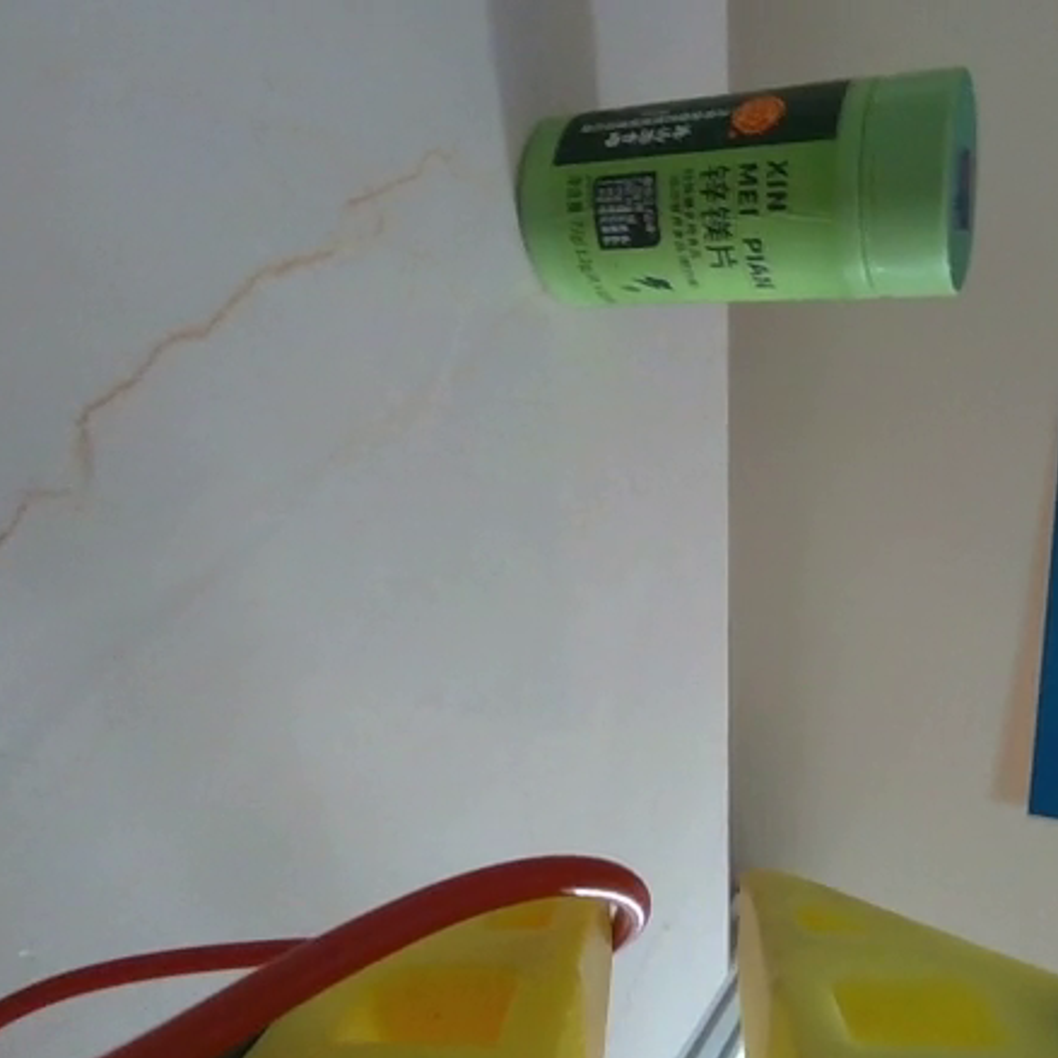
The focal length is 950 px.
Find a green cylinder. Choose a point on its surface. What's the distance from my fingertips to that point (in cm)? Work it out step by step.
Where the fingertips would meet: at (681, 917), depth ~ 9.4 cm
Green cylinder: at (830, 191), depth ~ 21.1 cm
Ahead = object depth - fingertip depth = 21.1 - 9.4 = 11.7 cm
Right of the fingertips ~ 3.5 cm
Down from the fingertips ~ -12.0 cm
Straight-line distance = sqrt(ahead**2 + right**2 + down**2) = sqrt(11.7**2 + 3.5**2 + (-12.0)**2) = 17.1 cm
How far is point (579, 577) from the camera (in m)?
0.288
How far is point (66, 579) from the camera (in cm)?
14.3
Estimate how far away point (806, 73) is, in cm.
40.4
